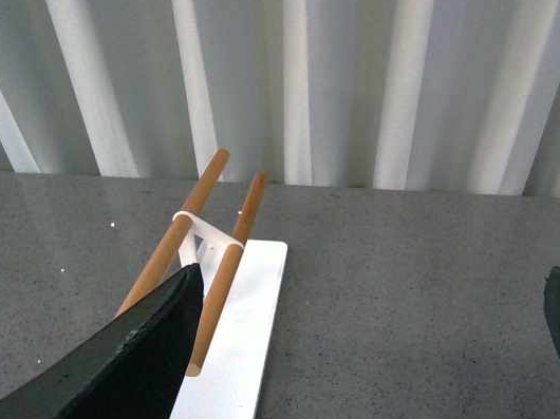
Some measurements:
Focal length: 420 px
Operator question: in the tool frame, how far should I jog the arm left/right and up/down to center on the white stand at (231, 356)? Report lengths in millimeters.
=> 104 mm to the left and 265 mm down
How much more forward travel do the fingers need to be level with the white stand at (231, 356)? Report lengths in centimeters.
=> Roughly 19.3 cm
